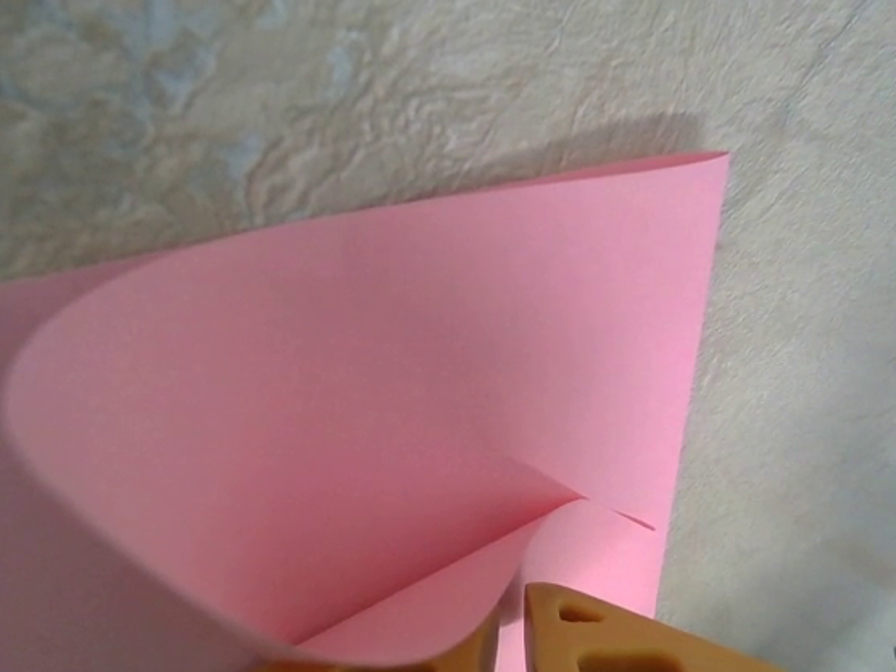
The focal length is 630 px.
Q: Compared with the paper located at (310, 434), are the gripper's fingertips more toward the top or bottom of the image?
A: bottom
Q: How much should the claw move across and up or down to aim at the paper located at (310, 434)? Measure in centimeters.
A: left by 1.9 centimetres, up by 4.0 centimetres
